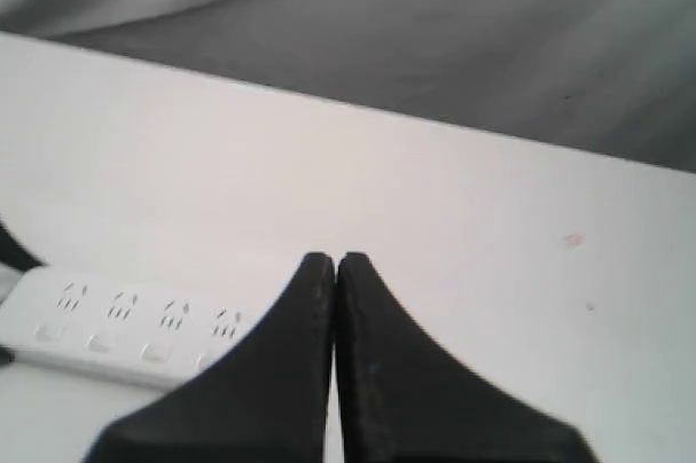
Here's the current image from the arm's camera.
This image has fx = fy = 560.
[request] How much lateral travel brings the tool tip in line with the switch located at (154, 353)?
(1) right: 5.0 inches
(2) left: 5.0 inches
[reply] 2
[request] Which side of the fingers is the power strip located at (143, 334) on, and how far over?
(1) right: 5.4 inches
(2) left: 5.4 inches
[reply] 2
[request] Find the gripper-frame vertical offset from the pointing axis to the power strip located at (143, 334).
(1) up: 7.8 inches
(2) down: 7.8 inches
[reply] 2
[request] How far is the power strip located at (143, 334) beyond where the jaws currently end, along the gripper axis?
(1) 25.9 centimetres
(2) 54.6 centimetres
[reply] 1
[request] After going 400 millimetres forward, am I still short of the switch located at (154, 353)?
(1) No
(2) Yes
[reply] 1
